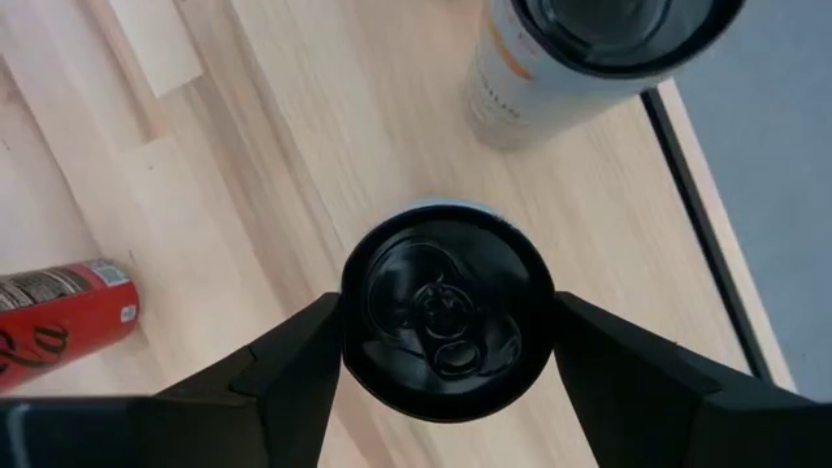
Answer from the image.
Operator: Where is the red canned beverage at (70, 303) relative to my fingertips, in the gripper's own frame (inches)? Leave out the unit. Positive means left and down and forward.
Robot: [8.5, 2.8, 5.0]
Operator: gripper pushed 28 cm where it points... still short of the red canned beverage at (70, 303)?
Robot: nope
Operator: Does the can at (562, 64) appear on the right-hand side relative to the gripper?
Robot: yep
